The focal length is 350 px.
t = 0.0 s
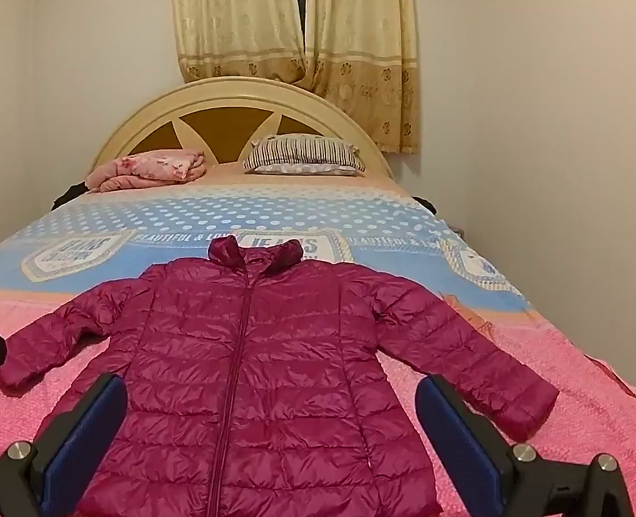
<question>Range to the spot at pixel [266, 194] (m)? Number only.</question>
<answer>1.36</answer>
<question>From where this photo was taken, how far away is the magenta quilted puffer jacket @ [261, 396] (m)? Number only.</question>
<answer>0.41</answer>
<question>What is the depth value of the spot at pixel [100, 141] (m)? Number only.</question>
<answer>1.84</answer>
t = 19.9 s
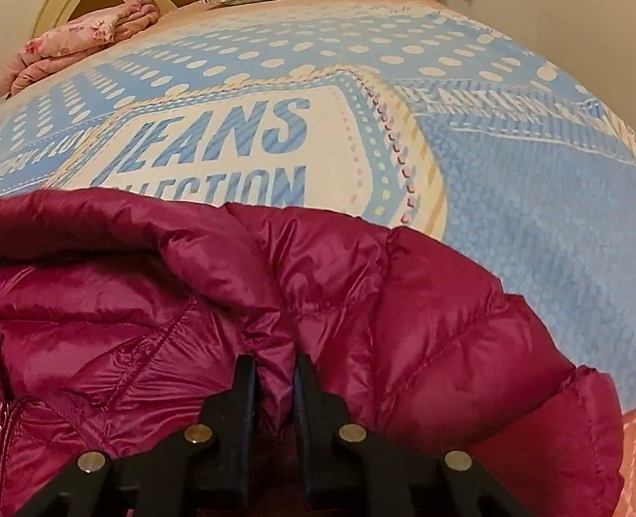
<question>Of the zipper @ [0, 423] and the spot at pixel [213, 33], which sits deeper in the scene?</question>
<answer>spot at pixel [213, 33]</answer>
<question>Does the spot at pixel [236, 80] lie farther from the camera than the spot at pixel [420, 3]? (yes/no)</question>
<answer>No</answer>
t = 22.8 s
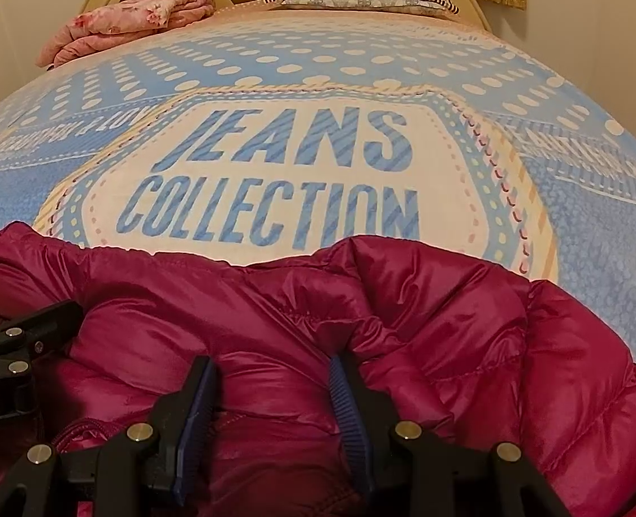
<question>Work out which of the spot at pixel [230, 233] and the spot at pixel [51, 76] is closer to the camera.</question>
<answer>spot at pixel [230, 233]</answer>
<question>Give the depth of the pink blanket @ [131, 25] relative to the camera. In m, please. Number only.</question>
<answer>0.73</answer>
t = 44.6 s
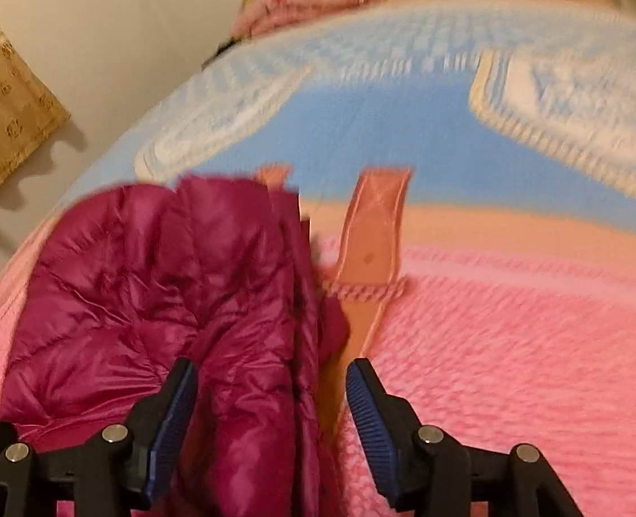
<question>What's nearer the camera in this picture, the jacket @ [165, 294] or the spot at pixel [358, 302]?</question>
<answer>jacket @ [165, 294]</answer>
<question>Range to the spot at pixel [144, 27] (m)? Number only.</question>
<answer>1.50</answer>
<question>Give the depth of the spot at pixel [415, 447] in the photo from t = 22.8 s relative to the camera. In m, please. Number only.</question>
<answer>0.07</answer>
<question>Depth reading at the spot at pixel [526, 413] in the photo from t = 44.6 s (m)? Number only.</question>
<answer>0.13</answer>
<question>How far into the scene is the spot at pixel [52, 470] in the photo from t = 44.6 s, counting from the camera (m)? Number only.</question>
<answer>0.05</answer>
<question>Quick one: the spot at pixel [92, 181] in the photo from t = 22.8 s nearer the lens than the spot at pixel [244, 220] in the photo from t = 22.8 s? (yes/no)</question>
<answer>No</answer>
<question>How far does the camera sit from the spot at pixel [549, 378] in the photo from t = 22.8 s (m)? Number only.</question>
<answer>0.09</answer>
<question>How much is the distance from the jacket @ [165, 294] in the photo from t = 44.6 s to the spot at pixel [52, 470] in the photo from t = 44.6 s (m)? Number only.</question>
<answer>0.10</answer>
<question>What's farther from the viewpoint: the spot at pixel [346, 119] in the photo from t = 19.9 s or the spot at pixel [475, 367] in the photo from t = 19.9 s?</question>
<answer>spot at pixel [346, 119] in the photo from t = 19.9 s</answer>
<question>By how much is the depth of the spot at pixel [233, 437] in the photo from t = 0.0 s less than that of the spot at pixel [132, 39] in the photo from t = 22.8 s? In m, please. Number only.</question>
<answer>0.42</answer>
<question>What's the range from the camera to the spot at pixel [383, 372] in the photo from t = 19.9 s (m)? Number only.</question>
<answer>0.10</answer>
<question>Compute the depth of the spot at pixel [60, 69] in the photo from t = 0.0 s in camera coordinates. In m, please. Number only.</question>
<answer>1.59</answer>
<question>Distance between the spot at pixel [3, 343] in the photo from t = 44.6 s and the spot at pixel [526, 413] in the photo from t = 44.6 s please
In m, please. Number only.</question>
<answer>0.55</answer>
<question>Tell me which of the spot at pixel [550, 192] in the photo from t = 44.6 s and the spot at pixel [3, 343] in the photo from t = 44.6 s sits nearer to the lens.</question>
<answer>spot at pixel [550, 192] in the photo from t = 44.6 s</answer>
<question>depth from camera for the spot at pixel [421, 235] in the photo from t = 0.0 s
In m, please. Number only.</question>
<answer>1.02</answer>
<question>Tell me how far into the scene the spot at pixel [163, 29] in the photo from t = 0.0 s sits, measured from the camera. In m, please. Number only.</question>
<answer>1.63</answer>
